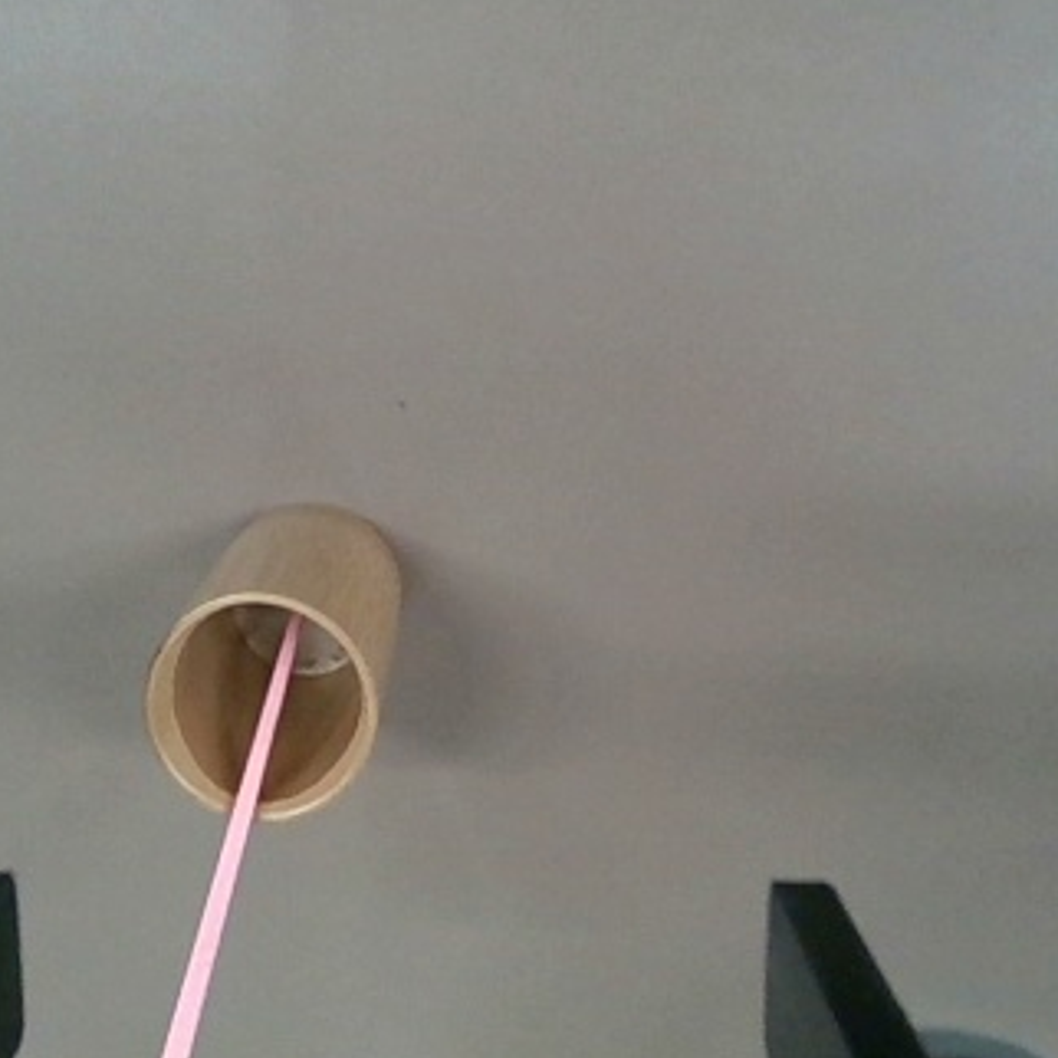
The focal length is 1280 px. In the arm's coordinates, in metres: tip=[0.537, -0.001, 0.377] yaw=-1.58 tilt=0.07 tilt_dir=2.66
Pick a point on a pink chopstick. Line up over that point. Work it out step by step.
Pink chopstick: at (188, 1016)
Where the gripper would land: (484, 430)
Error right in the image ≈ -0.084 m
Error up in the image ≈ -0.143 m
Image right, in the arm's axes = (cos(yaw), sin(yaw)) = (cos(-1.58), sin(-1.58)) = (-0.009, -1.000)
Image up, in the arm's axes = (-sin(yaw), cos(yaw)) = (1.000, -0.009)
Move = error right · image right + error up · image up = -0.084 · (-0.009, -1.000) + (-0.143) · (1.000, -0.009) = (-0.142, 0.085) m
New position = tip + move = (0.537, -0.001) + (-0.142, 0.085) = (0.395, 0.084) m
Length of the move = √((-0.142)² + 0.085²) = 0.165 m
Lined up before the move (within 0.02 m)? 0.165 ≥ 0.02, so no
